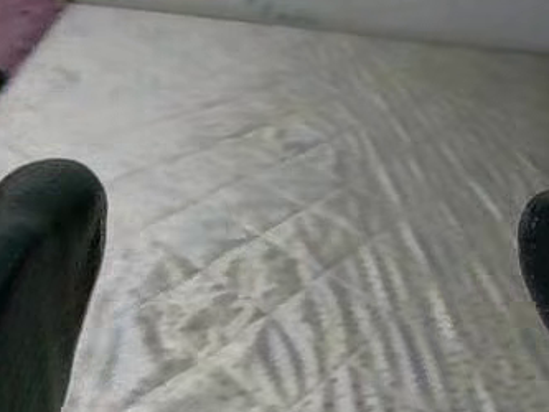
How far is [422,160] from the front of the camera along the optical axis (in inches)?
41.22

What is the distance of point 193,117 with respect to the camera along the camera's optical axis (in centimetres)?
105.0

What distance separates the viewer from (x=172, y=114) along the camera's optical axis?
105.1 cm

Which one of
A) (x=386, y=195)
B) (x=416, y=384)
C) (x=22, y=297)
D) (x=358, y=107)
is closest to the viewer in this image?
(x=22, y=297)

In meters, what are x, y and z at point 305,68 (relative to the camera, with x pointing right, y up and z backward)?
(0.060, 0.270, -1.297)

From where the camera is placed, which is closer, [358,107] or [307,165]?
[307,165]

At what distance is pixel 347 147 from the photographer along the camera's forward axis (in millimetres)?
1045

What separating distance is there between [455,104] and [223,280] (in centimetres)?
70.8

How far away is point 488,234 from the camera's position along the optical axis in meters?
0.898

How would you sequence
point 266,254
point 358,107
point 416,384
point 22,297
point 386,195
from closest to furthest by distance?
point 22,297 < point 416,384 < point 266,254 < point 386,195 < point 358,107

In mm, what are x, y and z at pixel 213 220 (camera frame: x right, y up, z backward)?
(-76, -16, -833)

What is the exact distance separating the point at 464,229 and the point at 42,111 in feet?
2.083

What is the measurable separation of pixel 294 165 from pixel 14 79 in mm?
480

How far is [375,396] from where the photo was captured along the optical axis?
637 mm

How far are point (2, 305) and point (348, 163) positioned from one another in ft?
3.103

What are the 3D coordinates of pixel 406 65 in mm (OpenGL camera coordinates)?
(277, 298, -1399)

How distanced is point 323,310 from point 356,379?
0.094 metres

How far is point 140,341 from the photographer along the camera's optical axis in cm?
65.1

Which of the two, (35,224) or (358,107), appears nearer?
(35,224)

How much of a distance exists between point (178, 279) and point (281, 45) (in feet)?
2.554

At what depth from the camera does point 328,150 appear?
3.366 feet

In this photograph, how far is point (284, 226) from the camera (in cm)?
84.1

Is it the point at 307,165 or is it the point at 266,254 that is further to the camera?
the point at 307,165
